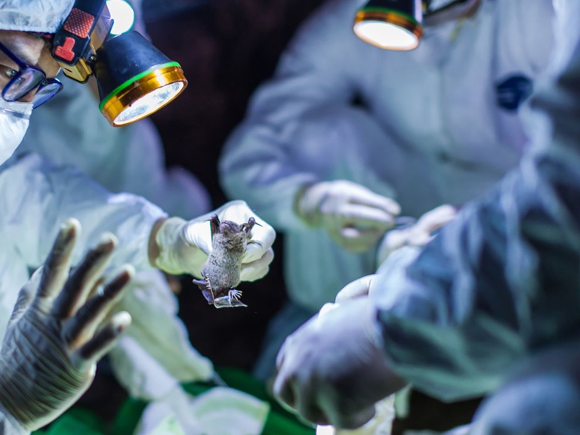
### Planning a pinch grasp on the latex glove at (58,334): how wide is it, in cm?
About 8.6 cm

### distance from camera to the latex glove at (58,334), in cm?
About 72.4 cm

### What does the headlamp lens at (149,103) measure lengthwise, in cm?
About 8.1 cm

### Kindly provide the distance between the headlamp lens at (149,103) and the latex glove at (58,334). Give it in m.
About 0.269 m

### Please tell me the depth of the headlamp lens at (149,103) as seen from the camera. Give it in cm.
About 87.2 cm

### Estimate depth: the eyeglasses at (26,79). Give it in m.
About 0.814 m

